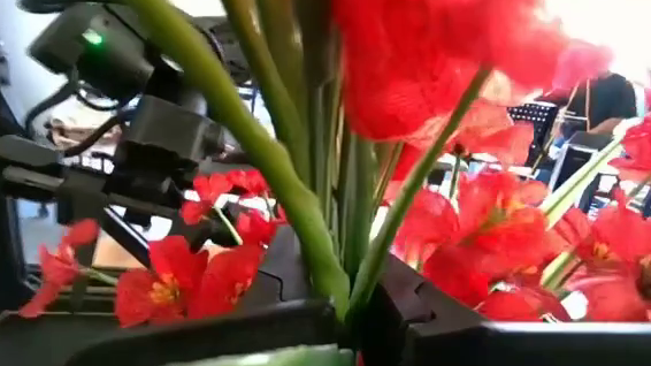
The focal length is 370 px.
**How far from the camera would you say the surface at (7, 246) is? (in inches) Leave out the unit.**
16.4

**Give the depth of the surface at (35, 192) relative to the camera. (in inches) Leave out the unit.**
9.5

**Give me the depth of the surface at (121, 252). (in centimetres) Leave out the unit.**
56.9

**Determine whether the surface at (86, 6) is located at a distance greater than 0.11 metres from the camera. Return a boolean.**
true

